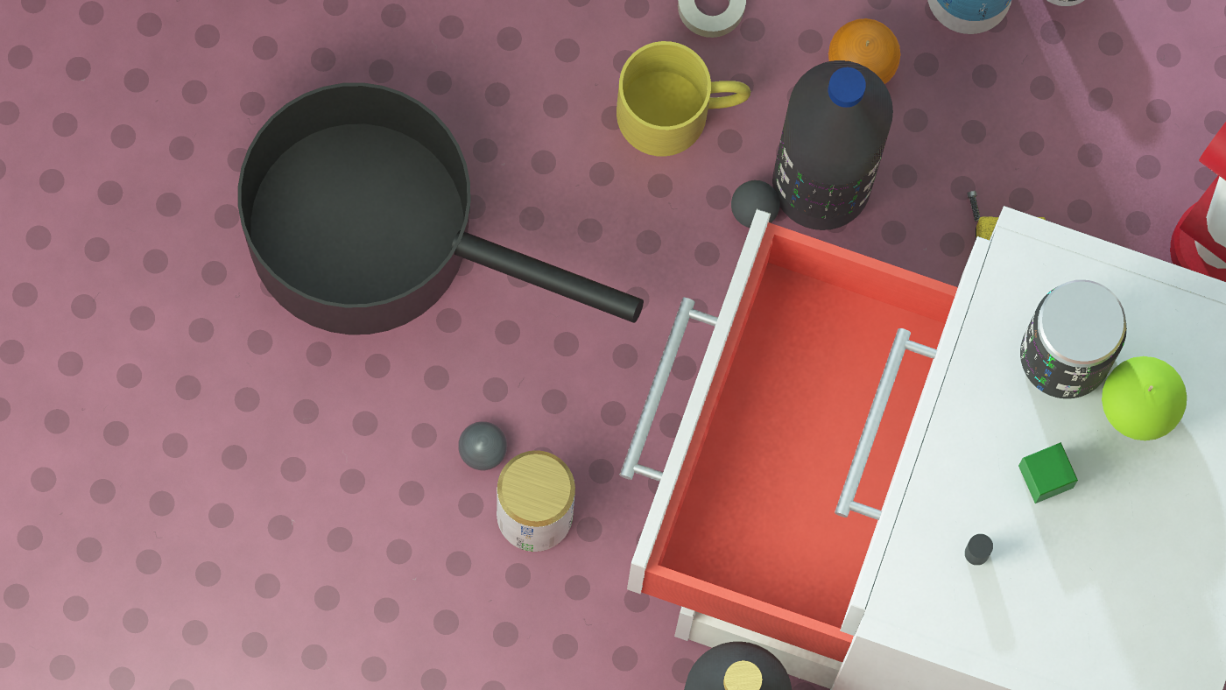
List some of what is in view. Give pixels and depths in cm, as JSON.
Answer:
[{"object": "ball", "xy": [482, 446], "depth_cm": 421.7}, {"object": "pot", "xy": [373, 214], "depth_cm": 430.0}]

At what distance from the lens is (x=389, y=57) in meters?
4.337

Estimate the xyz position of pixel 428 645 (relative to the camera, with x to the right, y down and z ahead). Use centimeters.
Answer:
(-15.9, 26.0, 421.9)

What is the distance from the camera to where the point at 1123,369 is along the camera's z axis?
12.424 feet

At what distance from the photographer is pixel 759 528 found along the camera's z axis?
160.87 inches

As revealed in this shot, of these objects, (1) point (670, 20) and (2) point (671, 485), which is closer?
(2) point (671, 485)

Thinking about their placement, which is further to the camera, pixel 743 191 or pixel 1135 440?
pixel 743 191

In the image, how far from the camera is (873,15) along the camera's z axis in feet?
14.297

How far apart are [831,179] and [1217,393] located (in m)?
0.460

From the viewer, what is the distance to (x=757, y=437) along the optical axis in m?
4.104

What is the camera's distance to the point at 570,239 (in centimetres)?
430.4

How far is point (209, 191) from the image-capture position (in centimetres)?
430.5

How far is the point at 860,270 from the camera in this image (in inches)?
159.79

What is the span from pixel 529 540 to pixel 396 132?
0.397 m

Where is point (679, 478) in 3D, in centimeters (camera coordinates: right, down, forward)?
(5.5, 10.9, 399.5)

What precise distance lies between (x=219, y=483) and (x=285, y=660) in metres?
0.166

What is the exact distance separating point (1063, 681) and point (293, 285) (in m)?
0.864
